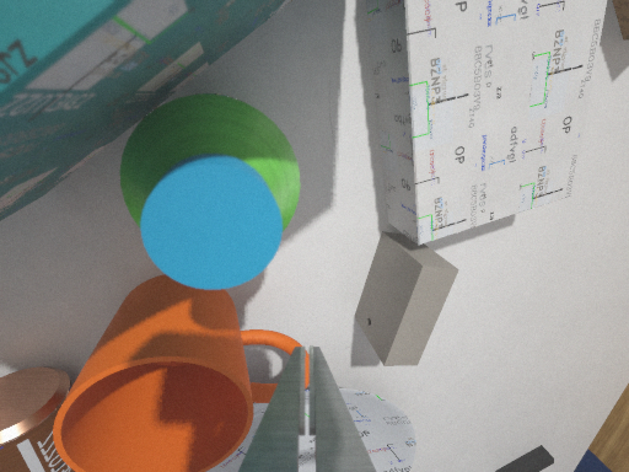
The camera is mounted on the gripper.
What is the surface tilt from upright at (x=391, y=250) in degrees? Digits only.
0
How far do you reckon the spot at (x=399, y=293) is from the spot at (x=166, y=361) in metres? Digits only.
0.17
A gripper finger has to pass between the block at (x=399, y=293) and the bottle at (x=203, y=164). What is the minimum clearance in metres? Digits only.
0.10
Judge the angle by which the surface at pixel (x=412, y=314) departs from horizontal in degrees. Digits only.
1
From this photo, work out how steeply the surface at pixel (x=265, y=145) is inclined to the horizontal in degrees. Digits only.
59
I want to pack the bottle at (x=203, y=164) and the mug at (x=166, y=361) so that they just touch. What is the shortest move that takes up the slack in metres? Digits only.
0.05
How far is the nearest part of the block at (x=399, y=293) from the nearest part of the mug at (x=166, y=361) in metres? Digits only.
0.05
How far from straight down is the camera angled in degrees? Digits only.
28
